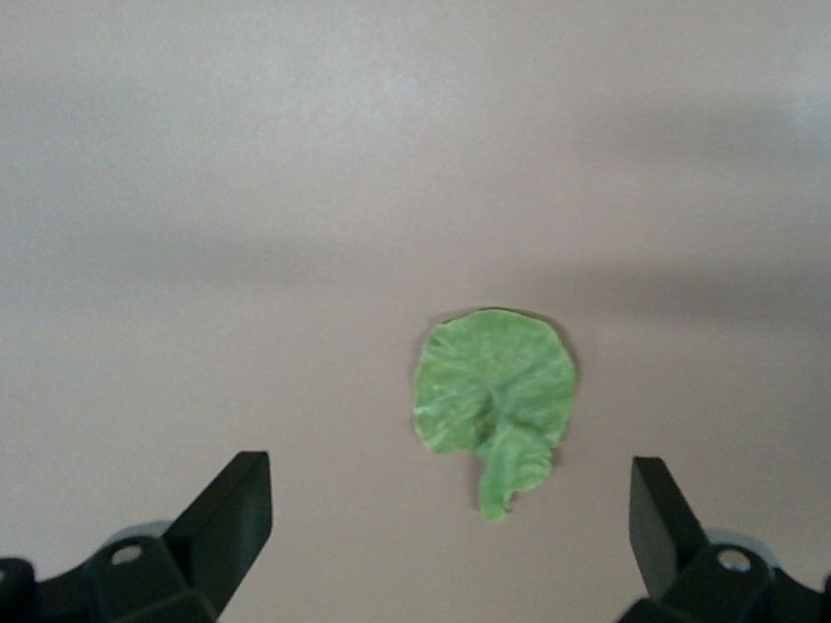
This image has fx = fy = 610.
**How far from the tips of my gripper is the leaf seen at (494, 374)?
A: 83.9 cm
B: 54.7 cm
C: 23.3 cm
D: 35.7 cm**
C: 23.3 cm

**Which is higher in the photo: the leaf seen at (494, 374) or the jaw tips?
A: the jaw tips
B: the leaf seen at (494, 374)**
B: the leaf seen at (494, 374)

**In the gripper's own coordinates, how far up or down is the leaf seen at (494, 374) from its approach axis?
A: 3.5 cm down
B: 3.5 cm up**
A: 3.5 cm down

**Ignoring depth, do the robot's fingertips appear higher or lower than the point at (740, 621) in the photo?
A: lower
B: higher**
B: higher

